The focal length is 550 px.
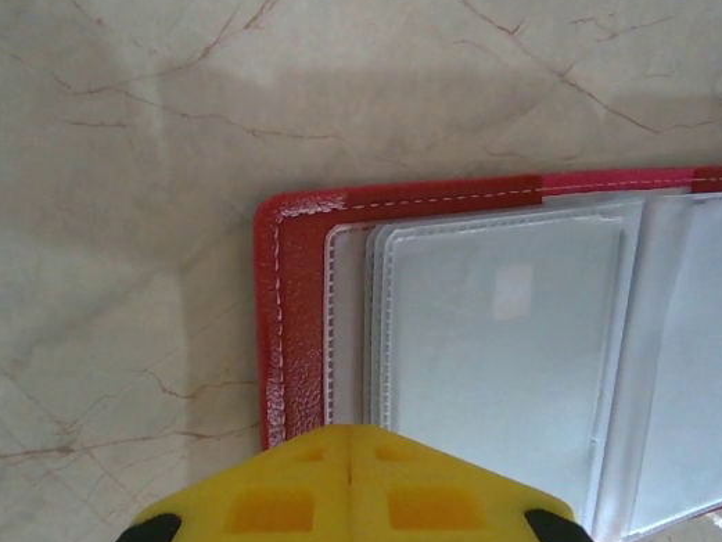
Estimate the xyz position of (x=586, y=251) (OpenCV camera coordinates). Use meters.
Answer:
(0.046, -0.004, 0.111)

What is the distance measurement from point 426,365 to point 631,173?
0.061 m

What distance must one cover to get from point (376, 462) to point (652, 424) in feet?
0.310

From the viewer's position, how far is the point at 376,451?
3.18 inches

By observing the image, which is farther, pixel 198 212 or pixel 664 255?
pixel 664 255

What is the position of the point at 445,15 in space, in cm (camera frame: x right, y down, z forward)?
(1.5, -4.5, 9.4)

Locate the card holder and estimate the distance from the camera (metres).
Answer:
[273,331], 0.095 metres

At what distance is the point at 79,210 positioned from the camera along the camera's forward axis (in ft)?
0.268

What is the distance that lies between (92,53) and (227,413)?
0.066 metres

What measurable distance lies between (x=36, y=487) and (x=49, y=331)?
0.029 meters

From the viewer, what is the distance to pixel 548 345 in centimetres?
11.5

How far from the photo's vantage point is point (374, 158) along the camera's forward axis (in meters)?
0.097

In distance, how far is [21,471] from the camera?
9.1cm

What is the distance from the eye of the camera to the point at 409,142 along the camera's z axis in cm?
9.9

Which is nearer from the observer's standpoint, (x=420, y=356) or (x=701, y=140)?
(x=420, y=356)

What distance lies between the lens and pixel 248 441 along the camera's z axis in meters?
0.106

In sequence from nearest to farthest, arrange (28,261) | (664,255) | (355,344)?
(28,261), (355,344), (664,255)

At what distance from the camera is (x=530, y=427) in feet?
0.394
